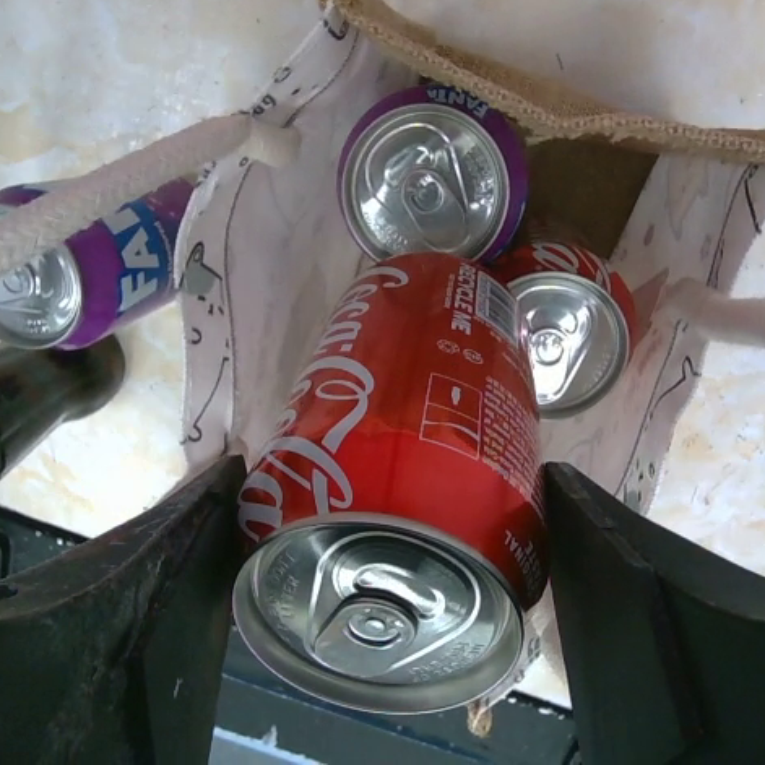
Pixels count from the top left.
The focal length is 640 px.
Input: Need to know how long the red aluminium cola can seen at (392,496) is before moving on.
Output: Around 11.6 centimeters
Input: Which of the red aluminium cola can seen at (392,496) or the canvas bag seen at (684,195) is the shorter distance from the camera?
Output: The red aluminium cola can
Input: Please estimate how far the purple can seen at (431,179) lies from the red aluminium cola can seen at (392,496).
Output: Around 12.7 centimeters
